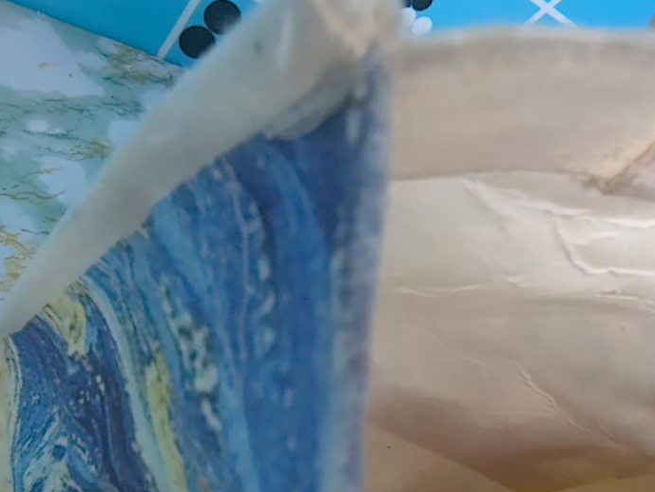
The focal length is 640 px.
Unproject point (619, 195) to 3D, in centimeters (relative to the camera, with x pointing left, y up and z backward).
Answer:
(-6.0, 0.9, -14.2)

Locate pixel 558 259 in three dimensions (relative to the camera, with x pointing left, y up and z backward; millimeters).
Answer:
(-62, -5, -181)

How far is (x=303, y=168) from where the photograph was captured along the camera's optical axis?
74 mm

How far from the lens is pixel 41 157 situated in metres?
0.365

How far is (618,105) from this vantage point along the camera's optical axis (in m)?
0.114

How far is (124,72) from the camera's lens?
434mm

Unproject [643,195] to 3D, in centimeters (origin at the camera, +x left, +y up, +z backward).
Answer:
(-6.5, 0.8, -14.2)

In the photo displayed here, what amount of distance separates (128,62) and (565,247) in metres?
0.351

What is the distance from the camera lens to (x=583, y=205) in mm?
151

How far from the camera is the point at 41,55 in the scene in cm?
40.0

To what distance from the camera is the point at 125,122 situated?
1.360 feet

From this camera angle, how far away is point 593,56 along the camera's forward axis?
0.337ft

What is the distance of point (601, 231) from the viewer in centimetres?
17.1
